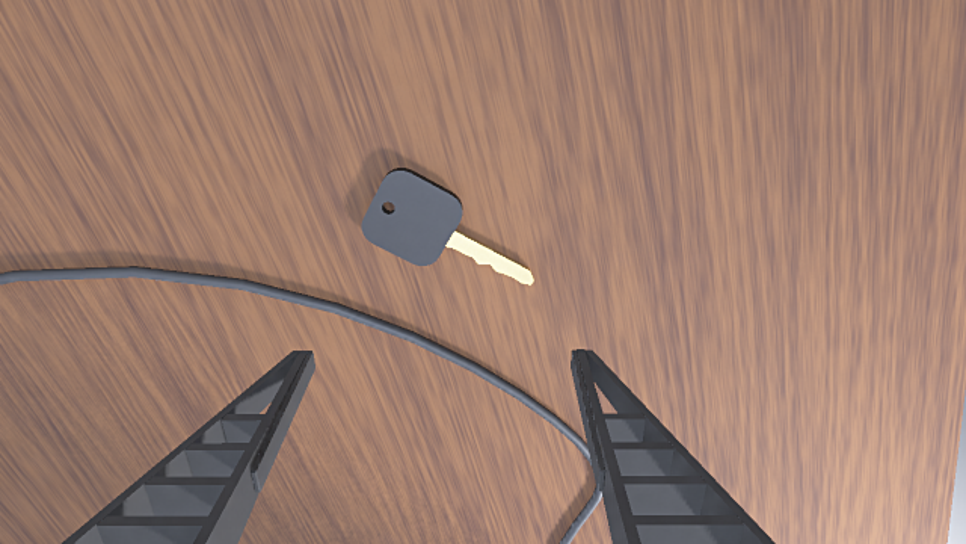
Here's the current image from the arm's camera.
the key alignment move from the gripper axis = Left by 0.8 centimetres; up by 0.7 centimetres.
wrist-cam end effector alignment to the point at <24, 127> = Left by 12.5 centimetres; up by 3.6 centimetres.
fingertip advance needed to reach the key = 6.1 centimetres.
